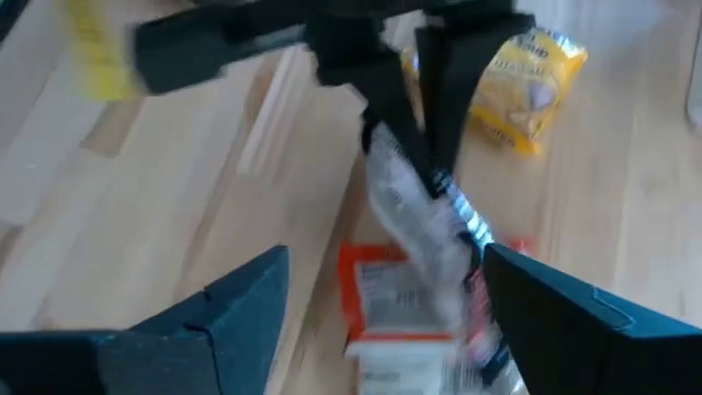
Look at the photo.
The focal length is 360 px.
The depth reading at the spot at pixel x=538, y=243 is 0.28 m.
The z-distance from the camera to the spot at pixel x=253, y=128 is 0.29 m.
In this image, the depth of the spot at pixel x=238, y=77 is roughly 0.30 m.
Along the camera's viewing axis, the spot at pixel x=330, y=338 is 0.26 m out.
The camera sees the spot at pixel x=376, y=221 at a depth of 0.28 m.
